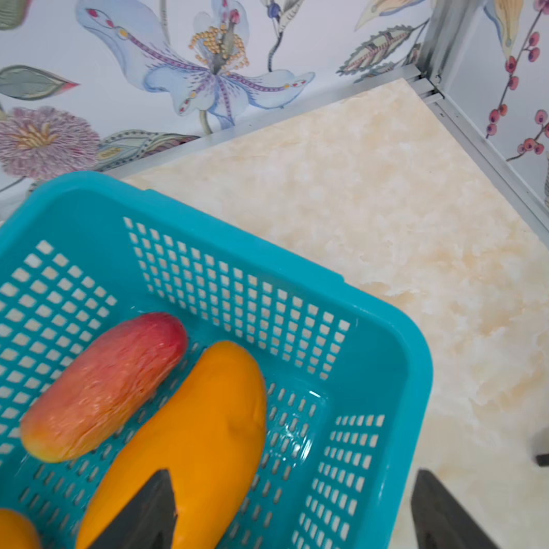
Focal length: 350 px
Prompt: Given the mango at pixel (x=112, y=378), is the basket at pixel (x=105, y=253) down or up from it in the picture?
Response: up

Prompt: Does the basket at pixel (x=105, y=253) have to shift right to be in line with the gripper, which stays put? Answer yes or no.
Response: Yes.

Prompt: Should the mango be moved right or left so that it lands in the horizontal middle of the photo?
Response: right

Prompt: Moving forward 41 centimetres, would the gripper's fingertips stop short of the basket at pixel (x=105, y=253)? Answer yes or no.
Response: No.

